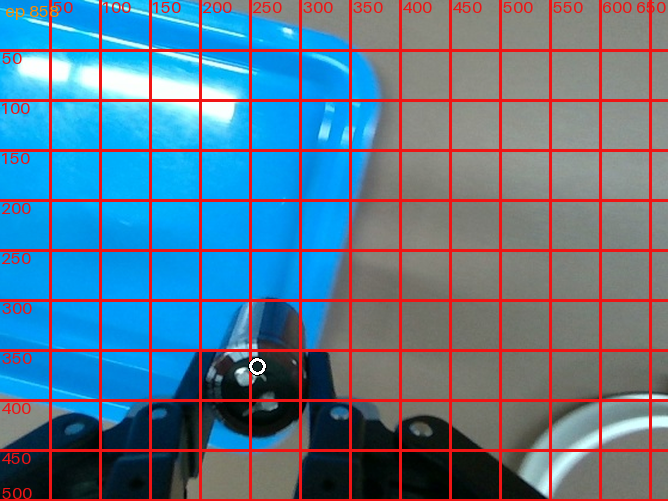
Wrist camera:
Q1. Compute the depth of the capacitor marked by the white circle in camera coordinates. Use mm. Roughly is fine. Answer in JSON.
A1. {"result_mm": 128}

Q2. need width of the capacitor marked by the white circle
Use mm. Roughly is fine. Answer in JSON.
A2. {"result_mm": 27}

